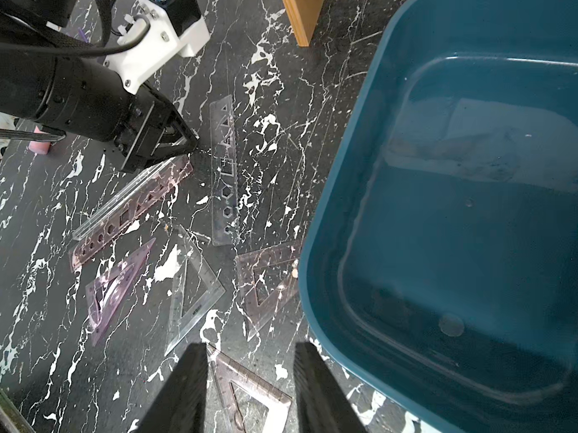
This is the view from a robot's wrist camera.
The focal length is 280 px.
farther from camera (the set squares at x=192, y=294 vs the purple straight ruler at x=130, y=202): purple straight ruler
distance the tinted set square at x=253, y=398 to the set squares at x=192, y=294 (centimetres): 10.1
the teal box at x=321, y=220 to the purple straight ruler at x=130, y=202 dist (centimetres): 26.3
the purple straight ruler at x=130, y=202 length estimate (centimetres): 20.2
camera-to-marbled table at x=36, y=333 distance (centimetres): 36.5
